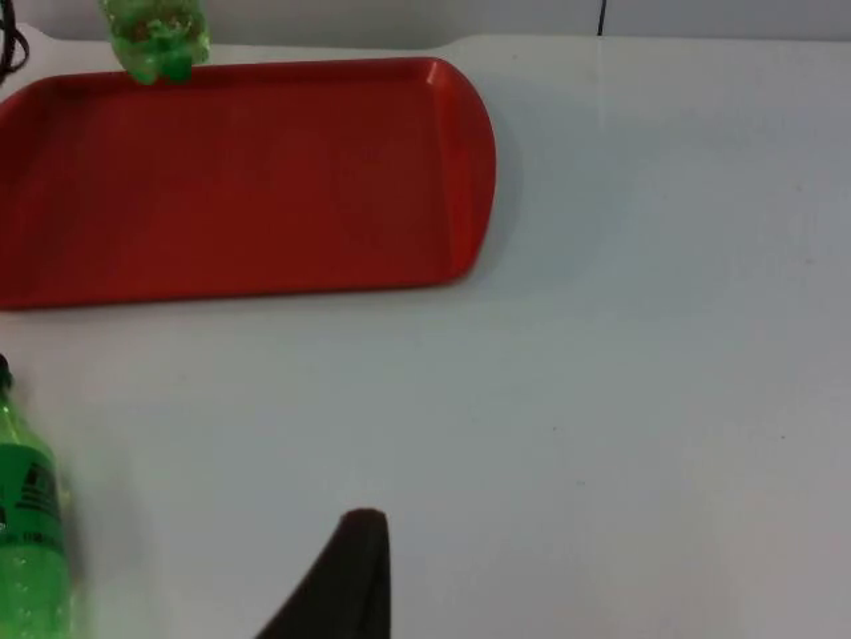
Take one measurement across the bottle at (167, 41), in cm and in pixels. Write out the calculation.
Real size ≈ 6.2 cm
Edges: (112, 41), (209, 41)
Size in the image = 209 - 112 = 97 px
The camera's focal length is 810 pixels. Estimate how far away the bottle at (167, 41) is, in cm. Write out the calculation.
Distance from the camera = focal length · real size / size in the image = 810 · 6.2 / 97 = 51.8 cm
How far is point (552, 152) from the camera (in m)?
0.62
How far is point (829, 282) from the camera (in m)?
0.52
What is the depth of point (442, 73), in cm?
66.3
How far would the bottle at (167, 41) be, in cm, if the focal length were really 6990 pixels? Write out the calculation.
Distance from the camera = focal length · real size / size in the image = 6990 · 6.2 / 97 = 446.8 cm
